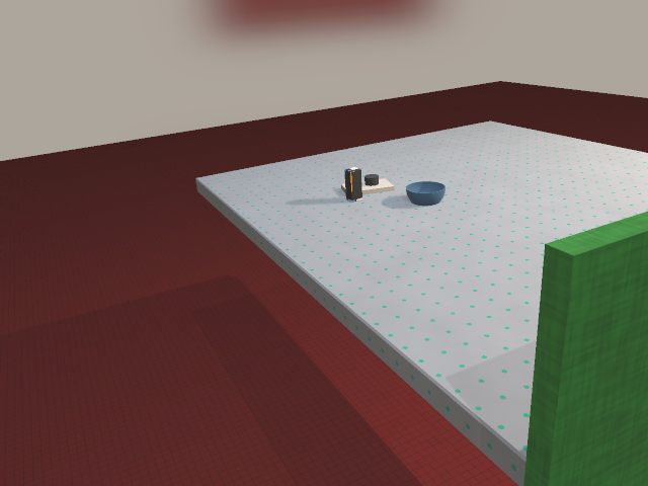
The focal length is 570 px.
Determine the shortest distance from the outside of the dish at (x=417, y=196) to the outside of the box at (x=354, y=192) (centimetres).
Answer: About 7.2 cm.
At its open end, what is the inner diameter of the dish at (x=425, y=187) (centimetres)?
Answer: About 5.9 cm.
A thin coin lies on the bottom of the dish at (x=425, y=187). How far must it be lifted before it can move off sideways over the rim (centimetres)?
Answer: About 1.9 cm.
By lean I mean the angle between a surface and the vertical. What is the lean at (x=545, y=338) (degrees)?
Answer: About 0°.
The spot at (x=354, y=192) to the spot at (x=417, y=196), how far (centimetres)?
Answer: About 10.5 cm.
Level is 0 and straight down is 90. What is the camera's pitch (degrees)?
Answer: About 23°.
